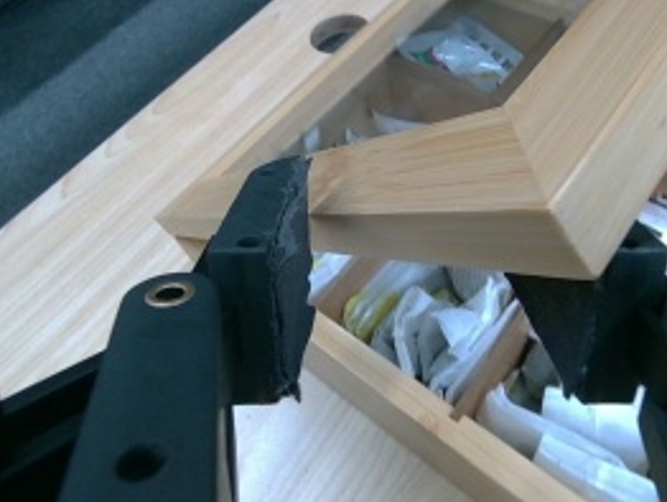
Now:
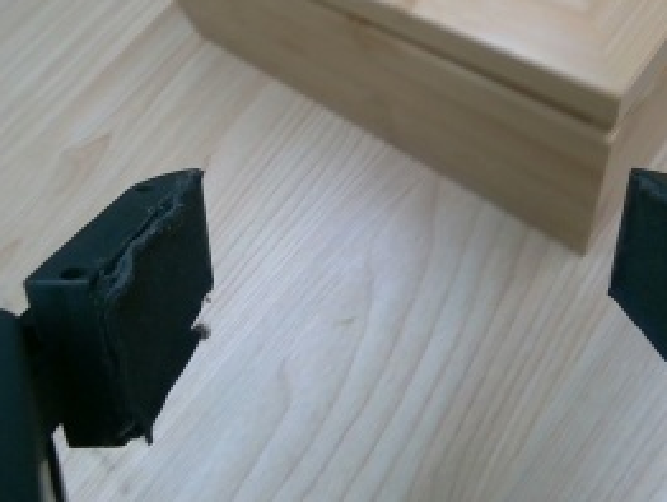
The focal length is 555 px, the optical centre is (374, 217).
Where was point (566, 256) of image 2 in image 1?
out of view
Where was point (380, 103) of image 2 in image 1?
[427, 452]
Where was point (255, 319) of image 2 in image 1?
out of view
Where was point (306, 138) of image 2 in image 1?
[342, 445]
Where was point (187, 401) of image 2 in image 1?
out of view
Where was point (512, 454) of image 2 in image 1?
out of view
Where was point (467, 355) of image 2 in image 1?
out of view
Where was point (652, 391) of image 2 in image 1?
out of view
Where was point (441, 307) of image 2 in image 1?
out of view
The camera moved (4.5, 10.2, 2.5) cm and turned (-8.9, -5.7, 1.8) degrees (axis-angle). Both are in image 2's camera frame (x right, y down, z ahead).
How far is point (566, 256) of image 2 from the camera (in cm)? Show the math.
Same point in image 1: out of view, so can't triangulate
Estimated depth ~ 19.9 cm
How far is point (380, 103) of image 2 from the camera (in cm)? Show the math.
Same point in image 1: (427, 452)
Lens distortion: small
Without the rotation = (427, 452) rotated by (8.9, 5.7, -1.8) degrees = (485, 356)
Disparity in y = 356 - 103 = 253 px
Pixels from centre = 356 - 217 = 139 px
Depth = (focal length * move down - pixels from centre * move ahead) / disparity = (555 * 10.2 - 139 * 2.5) / 253 = (5661 - 347.5) / 253 = 5313.5 / 253 = 21.0 cm
